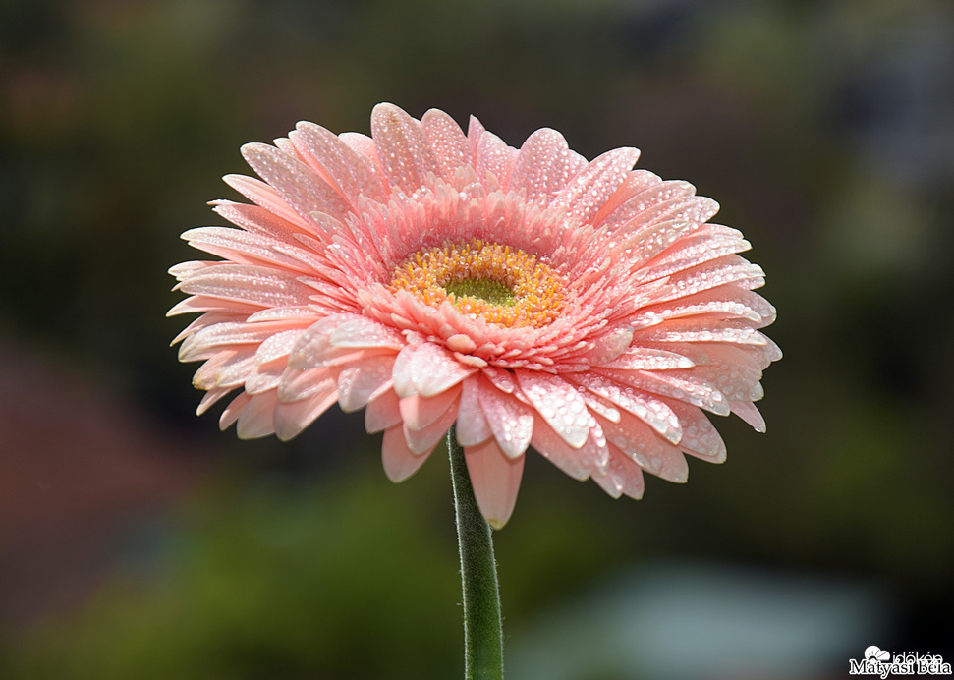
Prompt: What's the depth of the pink gerbera flower in this frame?
Response: 25.3 cm

Prompt: what depth is the yellow disc florets at
Response: 26.3 cm

Prompt: How far is the outer pale petal near (295, 181) from me, looking through this camera?
Response: 24.5 cm

Prompt: Work out how far the pink petal near (248, 285) is from the camera's viewpoint.
Response: 22.9 cm

Prompt: distance from the pink gerbera flower near (478, 306) to the point at (463, 211)?
Response: 1.8 cm

Prompt: Which is closer to where the photo was taken from, the point at (463, 211) or the point at (650, 453)?
Response: the point at (650, 453)

Prompt: Distance of the point at (274, 202) from the lens?
Response: 24.8 cm

